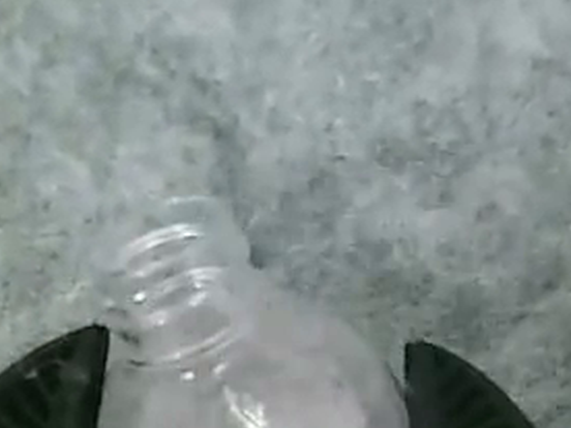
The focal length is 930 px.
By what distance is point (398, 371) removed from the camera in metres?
0.138

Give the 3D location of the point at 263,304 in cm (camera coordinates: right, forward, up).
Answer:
(-0.3, 13.2, -1.3)

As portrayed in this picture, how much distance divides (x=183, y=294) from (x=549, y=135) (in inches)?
2.17

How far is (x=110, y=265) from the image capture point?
0.134m

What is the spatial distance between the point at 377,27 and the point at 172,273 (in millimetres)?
44

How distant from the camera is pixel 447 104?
126mm

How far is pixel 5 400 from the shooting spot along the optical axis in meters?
0.110

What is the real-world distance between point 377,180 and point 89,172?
4.0cm

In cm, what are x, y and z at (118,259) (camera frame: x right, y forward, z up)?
(-2.4, 13.3, -0.7)

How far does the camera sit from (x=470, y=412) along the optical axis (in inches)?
4.42

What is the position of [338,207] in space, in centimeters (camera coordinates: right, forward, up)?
(0.7, 13.1, 0.1)

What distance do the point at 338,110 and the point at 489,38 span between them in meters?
0.022

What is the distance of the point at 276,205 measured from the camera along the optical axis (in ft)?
0.429

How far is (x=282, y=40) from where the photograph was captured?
0.397 feet

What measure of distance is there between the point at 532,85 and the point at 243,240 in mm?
45

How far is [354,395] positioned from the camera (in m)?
0.133

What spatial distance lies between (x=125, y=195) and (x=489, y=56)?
0.053m

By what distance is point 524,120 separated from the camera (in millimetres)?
128
